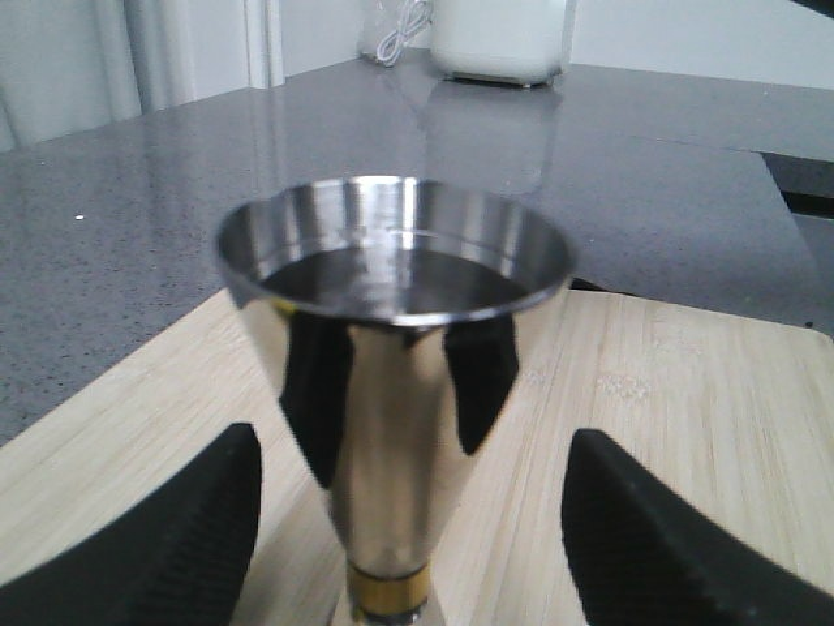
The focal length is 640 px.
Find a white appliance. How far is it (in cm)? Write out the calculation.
Location: (485, 39)
Opposite edges: (431, 43), (567, 43)
Span in pixels = 567 - 431 = 136 px
Real span ≈ 19.9 cm
Distance from the camera = focal length · real span / span in pixels = 640 · 19.9 / 136 = 93.6 cm
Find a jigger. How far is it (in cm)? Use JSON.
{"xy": [395, 300], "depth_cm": 9.4}
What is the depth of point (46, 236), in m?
0.399
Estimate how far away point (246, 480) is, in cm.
10.3
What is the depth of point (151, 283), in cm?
35.3
